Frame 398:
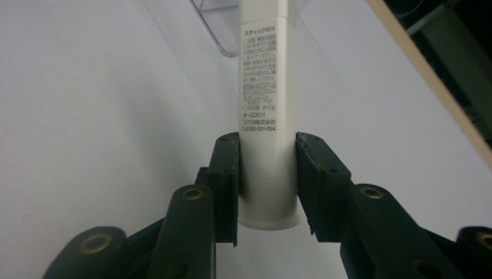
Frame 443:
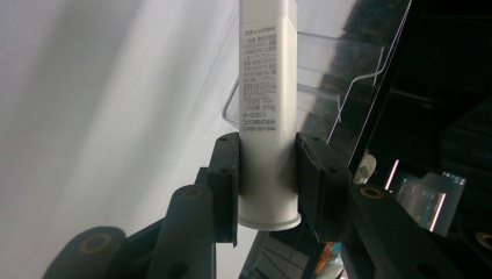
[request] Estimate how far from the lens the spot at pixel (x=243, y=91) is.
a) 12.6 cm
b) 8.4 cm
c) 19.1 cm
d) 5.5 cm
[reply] b
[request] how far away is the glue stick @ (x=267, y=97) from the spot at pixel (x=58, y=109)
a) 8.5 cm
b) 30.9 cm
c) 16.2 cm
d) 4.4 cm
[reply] a
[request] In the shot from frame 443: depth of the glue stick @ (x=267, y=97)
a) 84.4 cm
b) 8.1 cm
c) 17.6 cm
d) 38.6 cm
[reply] b
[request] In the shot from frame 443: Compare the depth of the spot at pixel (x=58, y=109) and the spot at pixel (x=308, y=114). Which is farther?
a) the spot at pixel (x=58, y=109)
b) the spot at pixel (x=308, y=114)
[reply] b
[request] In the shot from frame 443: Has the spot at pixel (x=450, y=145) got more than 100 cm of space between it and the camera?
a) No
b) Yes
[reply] b
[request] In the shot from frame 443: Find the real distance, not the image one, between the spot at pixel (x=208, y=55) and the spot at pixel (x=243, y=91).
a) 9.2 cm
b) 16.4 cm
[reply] a
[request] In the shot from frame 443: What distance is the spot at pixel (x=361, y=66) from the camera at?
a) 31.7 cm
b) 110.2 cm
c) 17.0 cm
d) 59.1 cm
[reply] c
